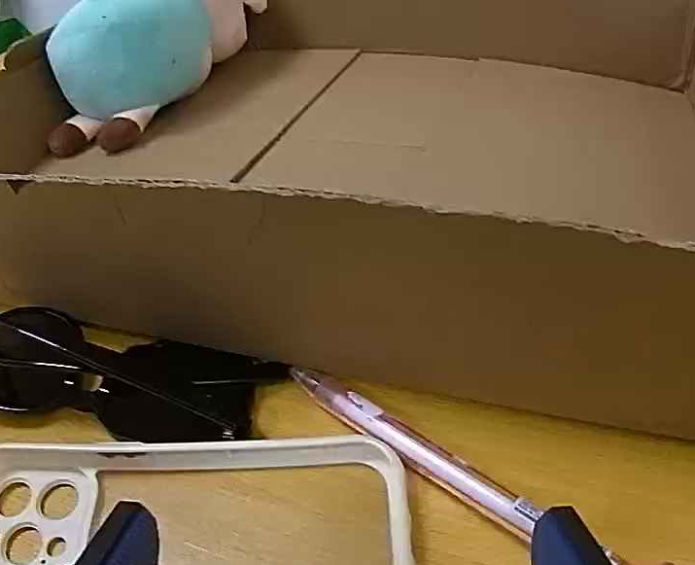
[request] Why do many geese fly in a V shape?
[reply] Flying in a V helps them save energy by riding on the air pushed up by the bird in front.
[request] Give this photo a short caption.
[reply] Soft toy in a box beside desk items
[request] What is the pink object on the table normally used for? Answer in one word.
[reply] Writing
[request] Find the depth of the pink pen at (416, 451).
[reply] 183 mm
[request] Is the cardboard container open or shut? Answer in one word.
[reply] Open
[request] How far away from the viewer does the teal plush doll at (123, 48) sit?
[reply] 331 mm
